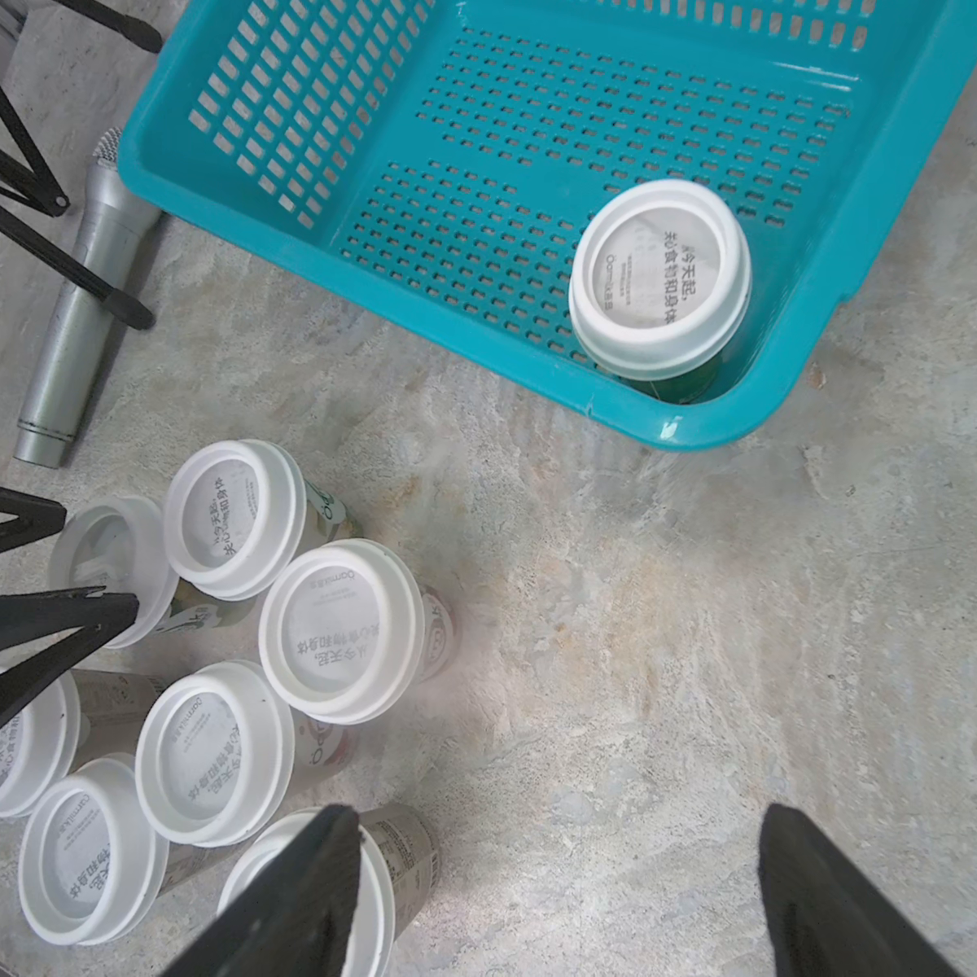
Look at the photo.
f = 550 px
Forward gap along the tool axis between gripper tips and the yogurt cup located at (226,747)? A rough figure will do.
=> 0.11m.
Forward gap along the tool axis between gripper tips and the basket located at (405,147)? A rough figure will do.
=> 0.37m.
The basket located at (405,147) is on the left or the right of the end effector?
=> Left.
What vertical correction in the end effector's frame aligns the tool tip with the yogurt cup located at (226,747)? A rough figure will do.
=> 0.11m down.
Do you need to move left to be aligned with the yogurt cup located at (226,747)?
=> Yes.
